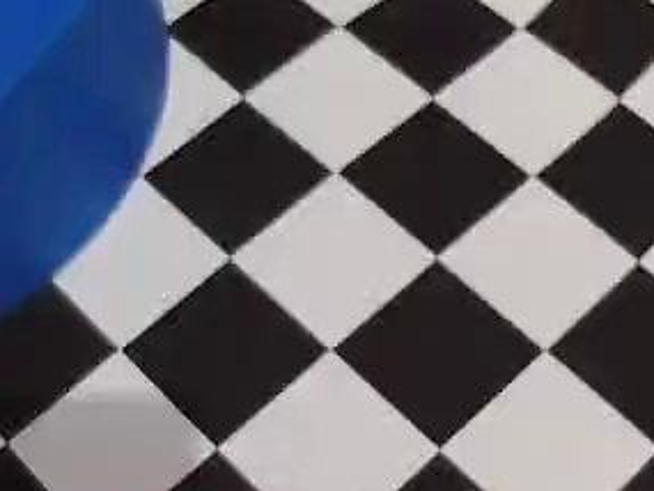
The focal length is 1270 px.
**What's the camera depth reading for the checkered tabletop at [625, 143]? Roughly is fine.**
About 7 inches.

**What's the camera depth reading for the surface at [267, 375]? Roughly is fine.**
About 6 inches.

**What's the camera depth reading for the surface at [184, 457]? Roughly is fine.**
About 6 inches.

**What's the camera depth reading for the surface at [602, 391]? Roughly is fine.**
About 6 inches.

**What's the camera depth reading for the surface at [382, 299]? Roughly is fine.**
About 7 inches.

